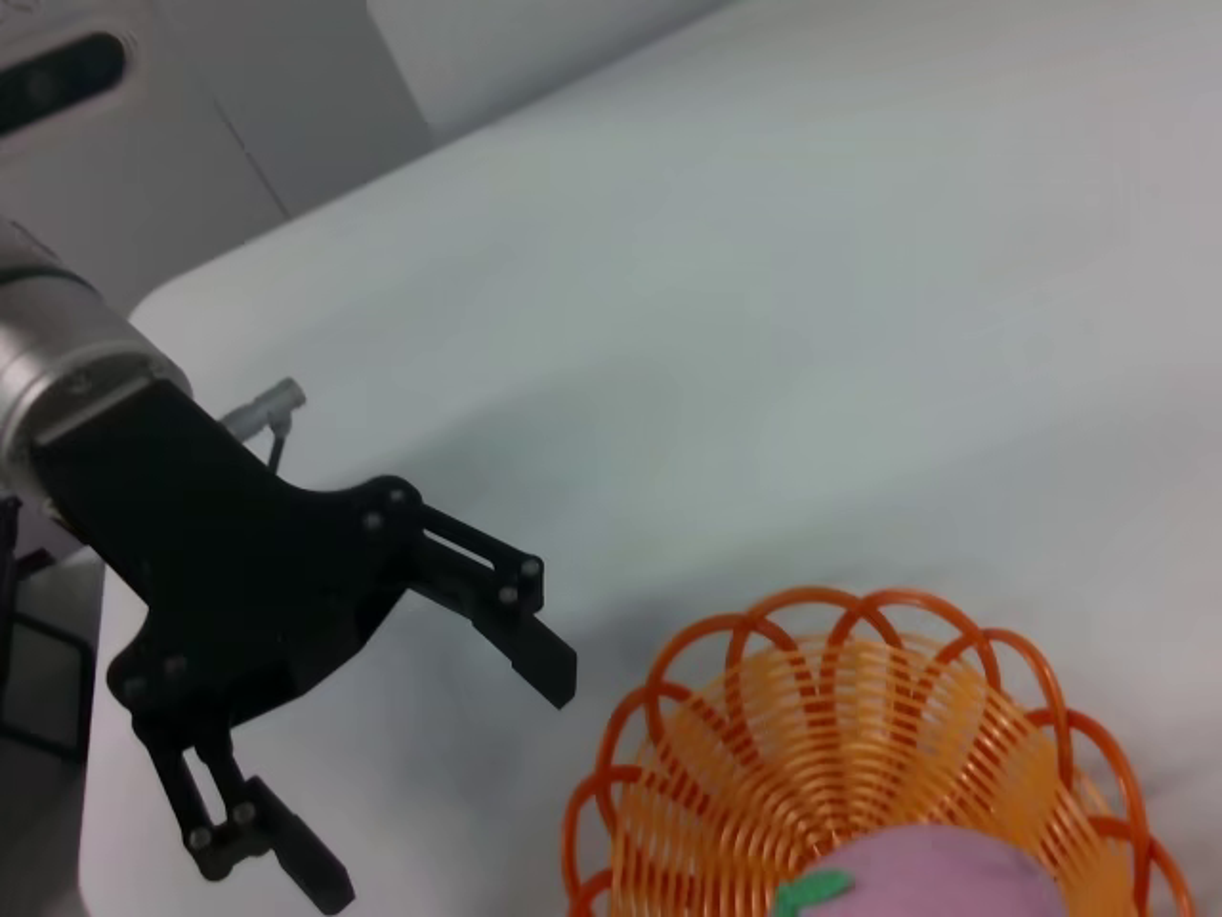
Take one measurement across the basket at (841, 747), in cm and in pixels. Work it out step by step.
Real span ≈ 12.1 cm
Edge pixels: (598, 751), (1123, 751)
Apparent span = 1123 - 598 = 525 px
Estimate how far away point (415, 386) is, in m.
0.524
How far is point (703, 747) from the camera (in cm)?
30.2
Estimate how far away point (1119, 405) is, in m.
0.373
